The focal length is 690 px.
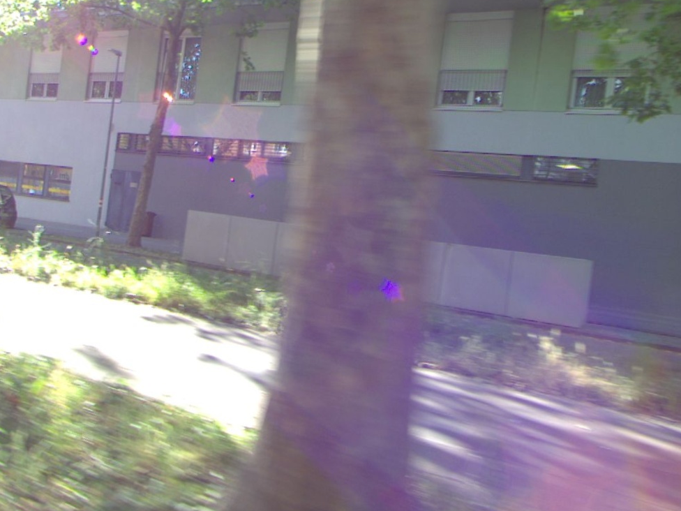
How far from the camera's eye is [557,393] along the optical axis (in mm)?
6274

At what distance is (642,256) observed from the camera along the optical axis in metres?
18.3

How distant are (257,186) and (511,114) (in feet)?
28.7

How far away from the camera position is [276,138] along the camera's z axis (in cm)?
2343

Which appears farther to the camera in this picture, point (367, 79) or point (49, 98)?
point (49, 98)

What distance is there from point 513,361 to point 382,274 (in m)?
5.15

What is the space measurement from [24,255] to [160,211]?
16198mm

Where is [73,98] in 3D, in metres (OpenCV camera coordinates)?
(-11.22, -6.35, 28.05)

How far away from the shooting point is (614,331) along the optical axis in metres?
14.0

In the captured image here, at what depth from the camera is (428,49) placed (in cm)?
223

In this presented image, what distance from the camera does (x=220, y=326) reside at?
7.55m

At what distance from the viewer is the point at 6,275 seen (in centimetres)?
937

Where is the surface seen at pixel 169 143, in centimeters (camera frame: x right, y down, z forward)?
(-665, -417, 2610)

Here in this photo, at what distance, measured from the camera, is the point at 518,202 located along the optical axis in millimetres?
19765

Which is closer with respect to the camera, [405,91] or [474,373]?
[405,91]

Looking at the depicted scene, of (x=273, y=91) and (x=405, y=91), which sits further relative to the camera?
(x=273, y=91)

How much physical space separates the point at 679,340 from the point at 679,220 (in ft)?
16.8

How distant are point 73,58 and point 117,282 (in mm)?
22674

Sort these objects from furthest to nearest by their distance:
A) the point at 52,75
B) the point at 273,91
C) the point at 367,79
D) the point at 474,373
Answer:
the point at 52,75, the point at 273,91, the point at 474,373, the point at 367,79

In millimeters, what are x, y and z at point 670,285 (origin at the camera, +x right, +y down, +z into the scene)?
(8288, 721, 18055)

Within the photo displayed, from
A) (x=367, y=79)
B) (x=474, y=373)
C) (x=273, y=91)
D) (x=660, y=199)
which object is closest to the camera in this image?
(x=367, y=79)

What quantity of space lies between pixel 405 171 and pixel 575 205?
18.0 metres

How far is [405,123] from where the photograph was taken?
7.17ft
